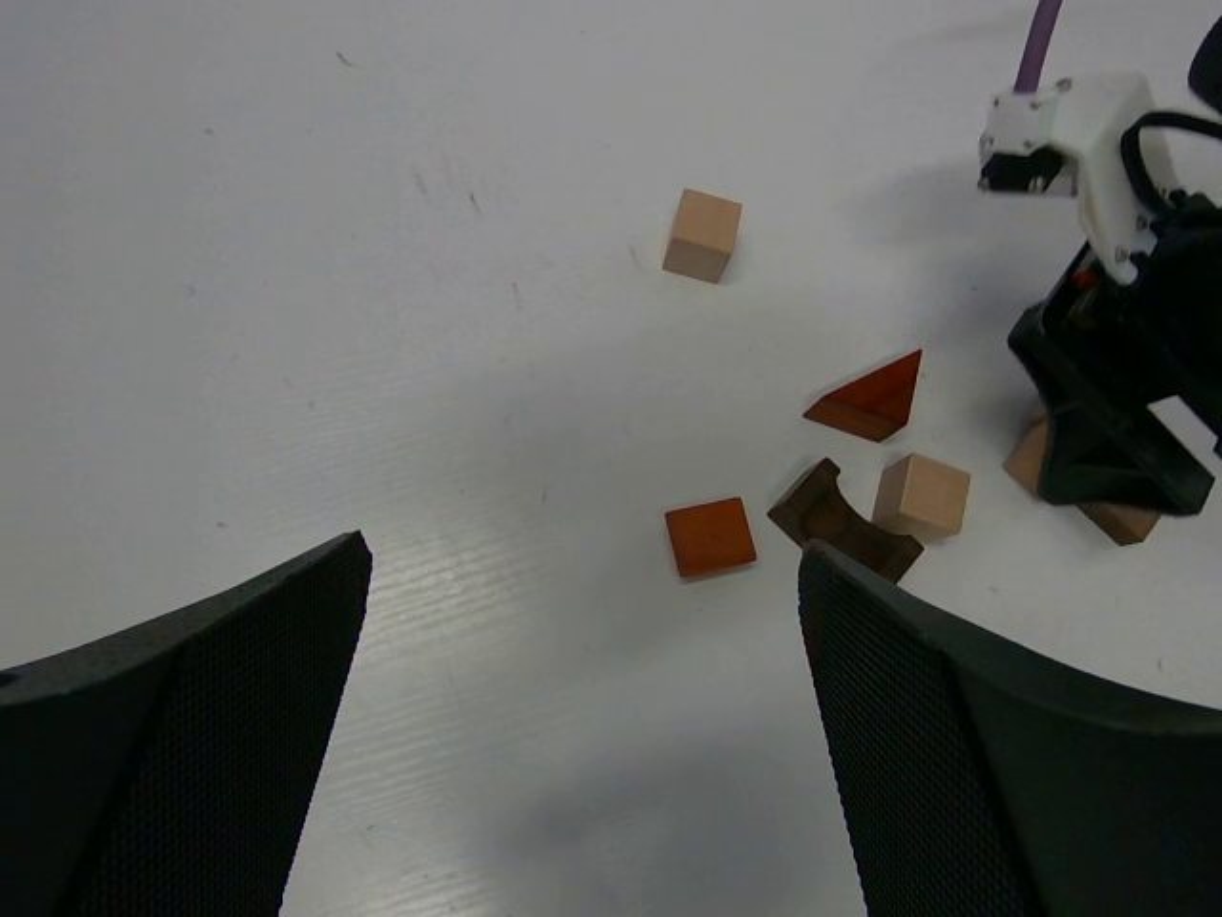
* **Distance (the reddish-brown cube at (711, 537), the lone tan cube at (703, 235)):** 5.7 inches
* **grip width for the lone tan cube at (703, 235):** 1.2 inches
